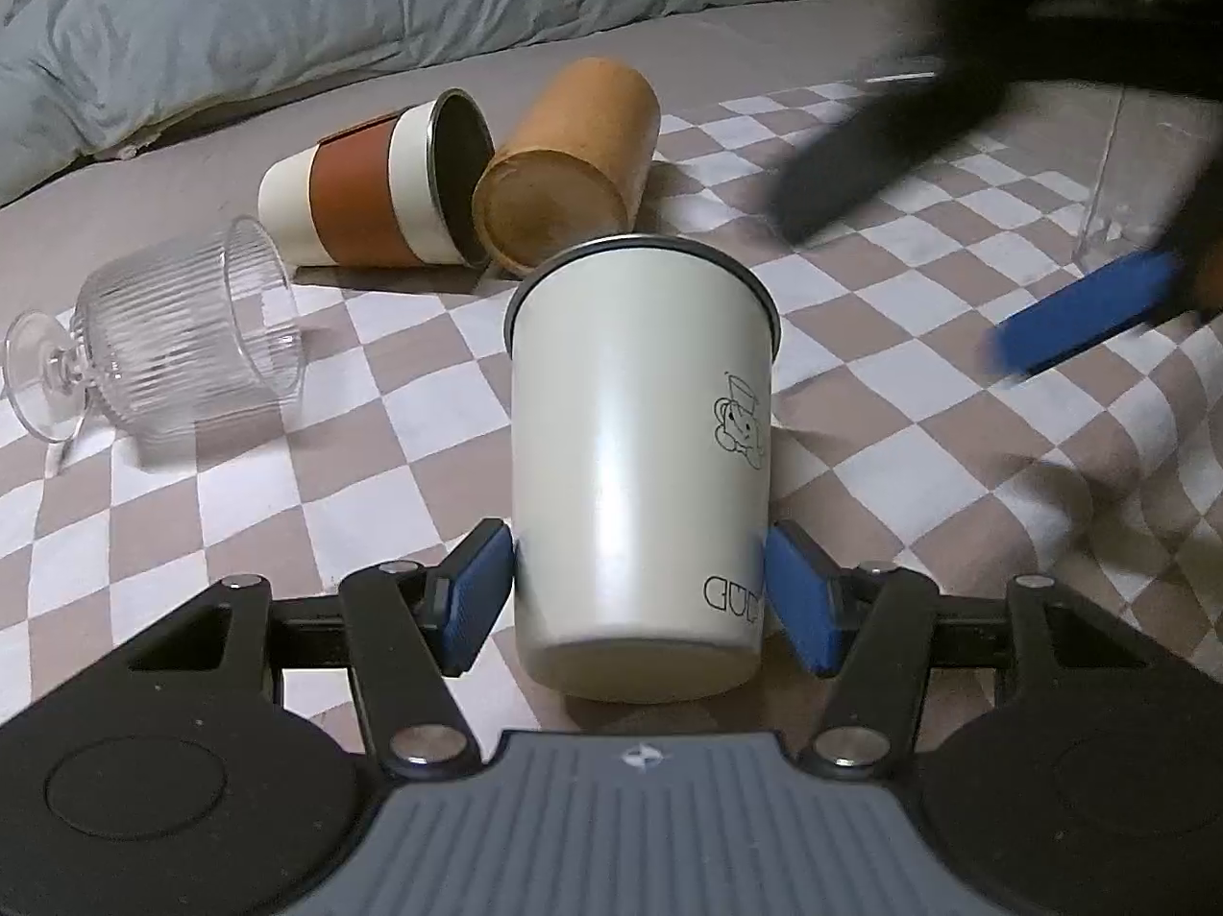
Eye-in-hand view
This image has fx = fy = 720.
Length of the white cup at (639, 341) (longest side)? 11.0 cm.
To grasp the white cup at (639, 341), what opening width is needed? 5.8 cm.
Depth estimate for the checkered cloth, please. 23.3 cm.
